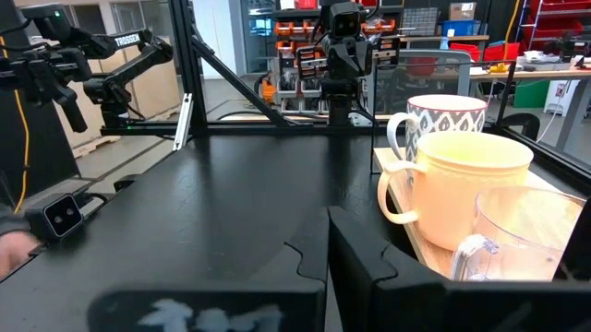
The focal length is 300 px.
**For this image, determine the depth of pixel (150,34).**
30.0 inches.

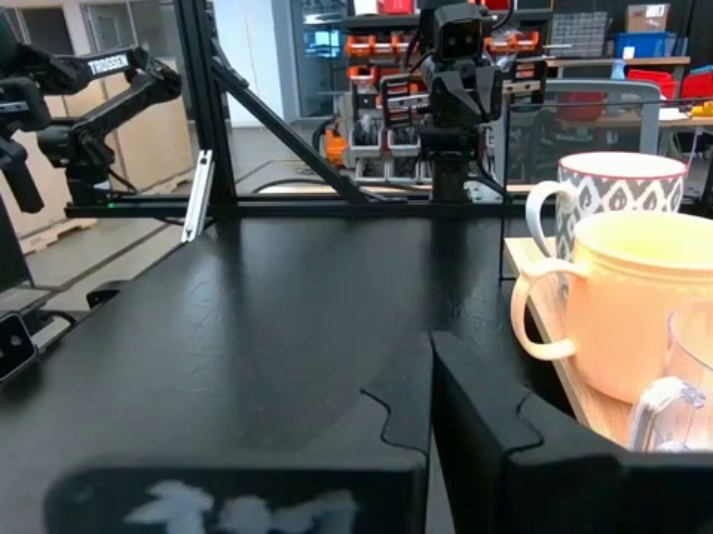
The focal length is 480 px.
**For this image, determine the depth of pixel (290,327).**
18.0 inches.

